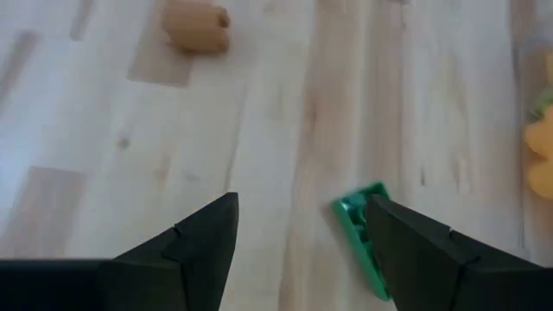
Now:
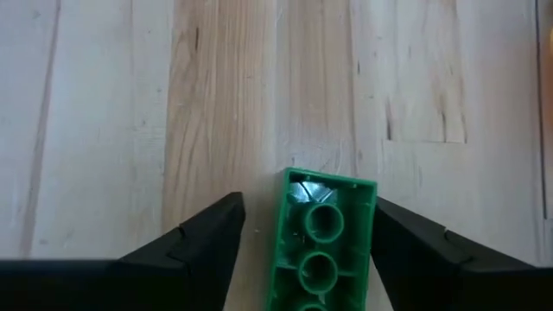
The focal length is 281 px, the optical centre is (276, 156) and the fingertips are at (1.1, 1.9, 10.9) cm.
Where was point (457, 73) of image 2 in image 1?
[466, 149]
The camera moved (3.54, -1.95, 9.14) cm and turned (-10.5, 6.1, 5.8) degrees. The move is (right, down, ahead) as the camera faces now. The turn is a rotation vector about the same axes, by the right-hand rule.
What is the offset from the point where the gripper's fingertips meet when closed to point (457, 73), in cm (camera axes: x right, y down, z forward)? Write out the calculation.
Same point in image 1: (466, 149)
Lens distortion: small
With the camera's turn undone = (466, 149) rotated by (10.5, -6.1, -5.8) degrees = (425, 82)
Parallax in x = 425 - 457 = -32 px
Pixels from centre = 425 - 276 = 149 px
Depth = (focal length * move right - pixels from centre * move ahead) / parallax = (281 * 3.54 - 149 * 9.14) / (-32) = (994.74 - 1361.86) / (-32) = -367.12 / (-32) = 11.5 cm
Right of the camera = (x - centre x) * depth / focal length = (457 - 276) * 11.5 / 281 = 7.4 cm
Down from the camera = (y - centre y) * depth / focal length = (73 - 156) * 11.5 / 281 = -3.4 cm
Offset = (right, down, depth) - fingertips = (7.4, -3.4, 11.5) - (1.1, 1.9, 10.9) = (6.3, -5.3, 0.6) cm
Is that point where the fingertips would close? no
